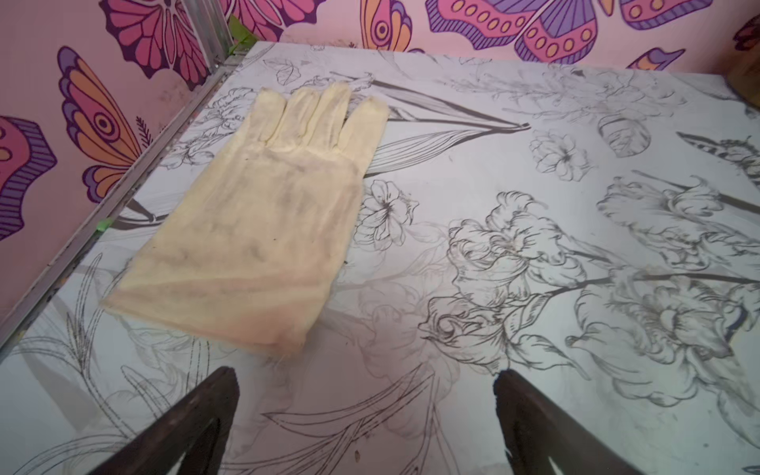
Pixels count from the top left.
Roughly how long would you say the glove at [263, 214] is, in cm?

24.2

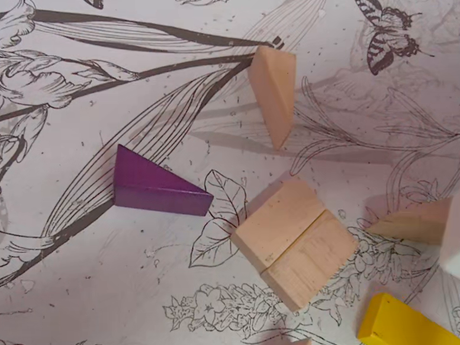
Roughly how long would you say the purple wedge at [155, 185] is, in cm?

5.6

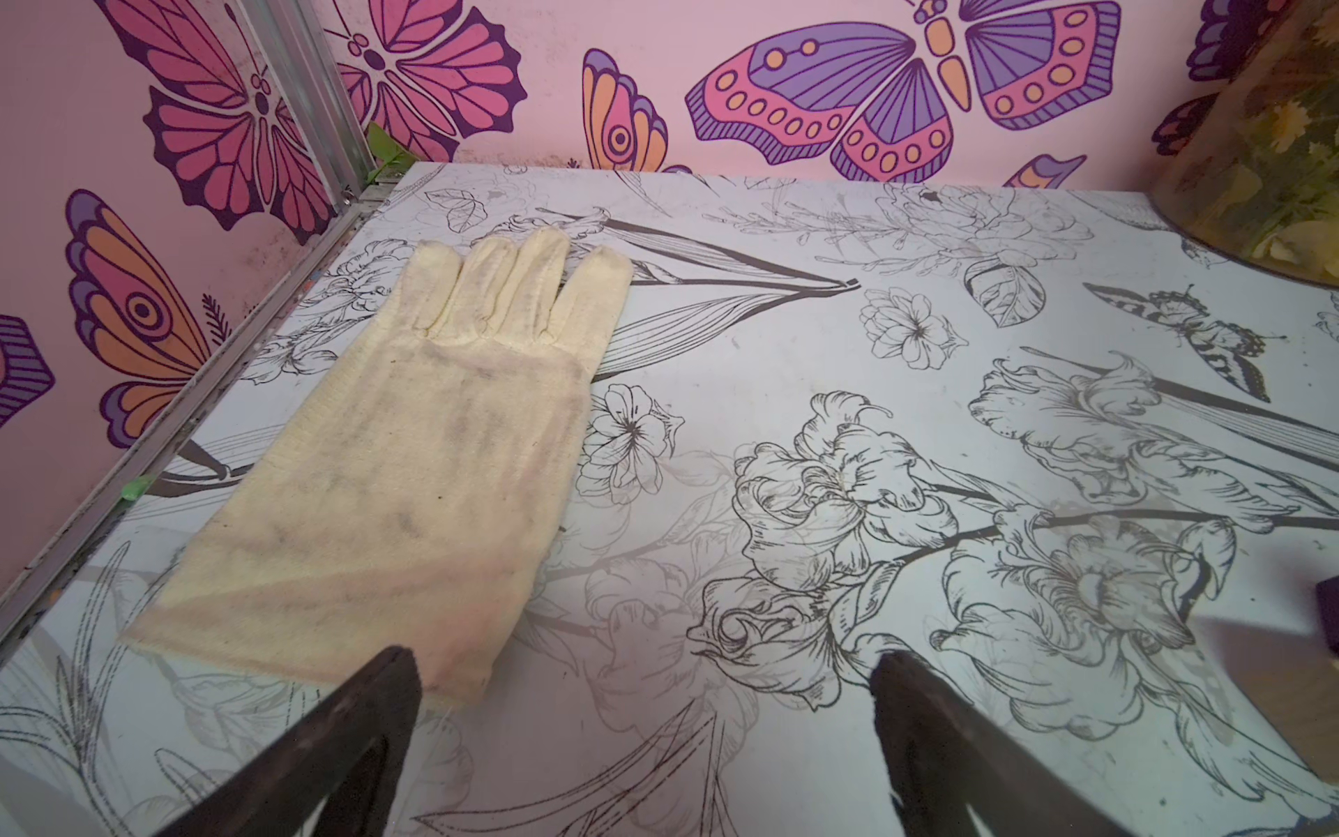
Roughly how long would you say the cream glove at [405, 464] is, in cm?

23.8

